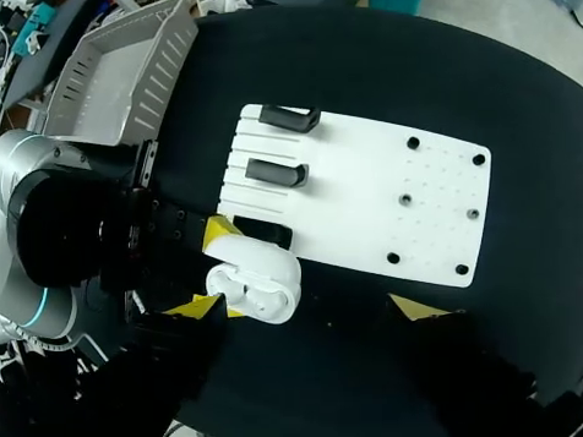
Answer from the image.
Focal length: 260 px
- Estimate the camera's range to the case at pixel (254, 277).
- Roughly 5.0 in from the viewpoint.
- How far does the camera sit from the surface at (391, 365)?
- It's about 10.0 in away.
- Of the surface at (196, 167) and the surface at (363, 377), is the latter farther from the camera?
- No
